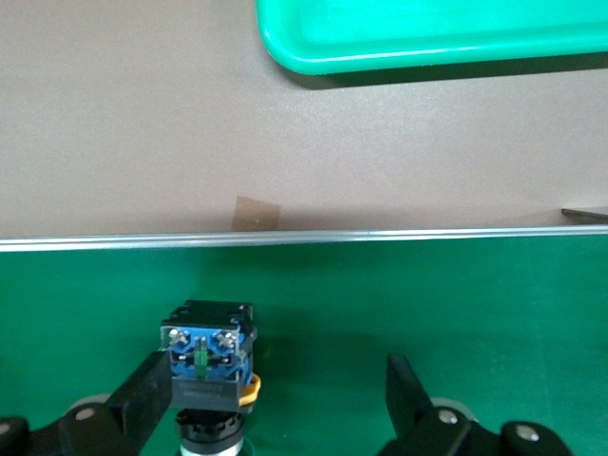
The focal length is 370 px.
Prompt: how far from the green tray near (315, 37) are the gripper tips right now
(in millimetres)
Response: 181 mm

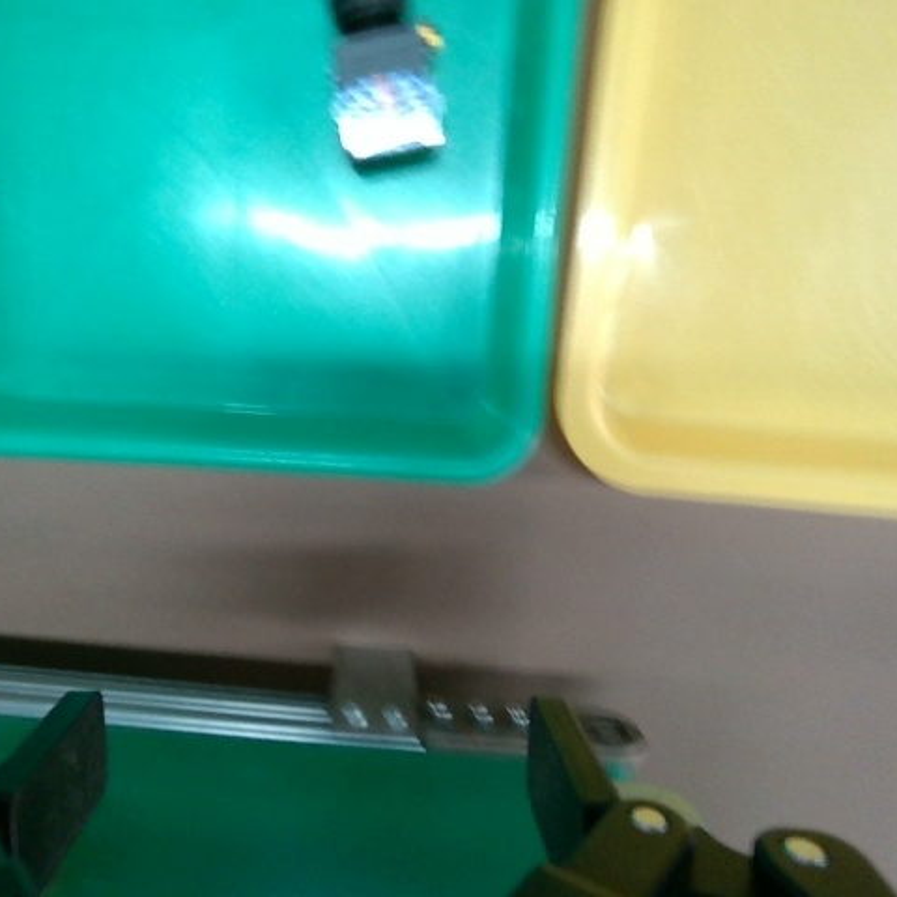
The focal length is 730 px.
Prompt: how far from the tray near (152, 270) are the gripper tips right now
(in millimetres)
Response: 202 mm

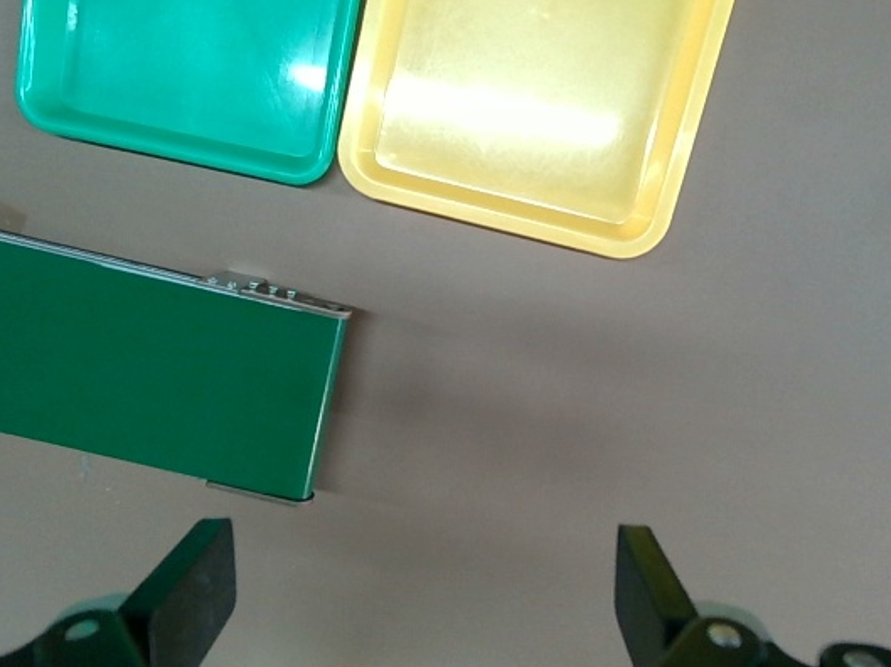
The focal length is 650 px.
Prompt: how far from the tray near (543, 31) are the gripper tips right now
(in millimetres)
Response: 446 mm

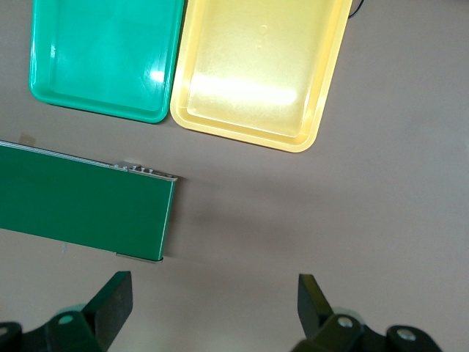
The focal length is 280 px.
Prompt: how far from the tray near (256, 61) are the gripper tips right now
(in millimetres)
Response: 439 mm

